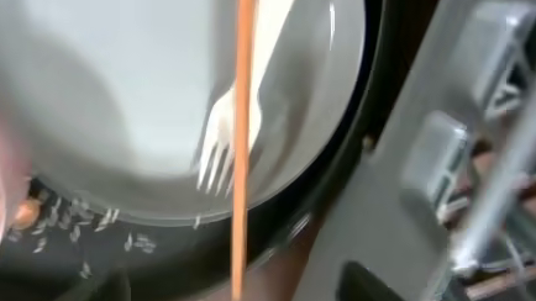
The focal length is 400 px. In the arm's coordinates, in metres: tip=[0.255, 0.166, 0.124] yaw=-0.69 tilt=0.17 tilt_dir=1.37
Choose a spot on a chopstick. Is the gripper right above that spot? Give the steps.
Chopstick: pixel (242, 98)
Going straight down, the gripper lands at: (244, 145)
Offset right in the picture ~ -0.001 m
Offset up in the picture ~ 0.024 m
Picture right, in the arm's axes = (cos(yaw), sin(yaw)) = (cos(-0.69), sin(-0.69)) = (0.771, -0.637)
Picture up, in the arm's axes = (-sin(yaw), cos(yaw)) = (0.637, 0.771)
Move = offset right * picture right + offset up * picture up = -0.001 * (0.771, -0.637) + 0.024 * (0.637, 0.771) = (0.015, 0.019) m
Goal = tip + move = (0.255, 0.166) + (0.015, 0.019) = (0.270, 0.185) m
Distance to move = sqrt(0.015**2 + 0.019**2) = 0.024 m
Lined up (within 0.02 m)? 0.024 >= 0.02, so no
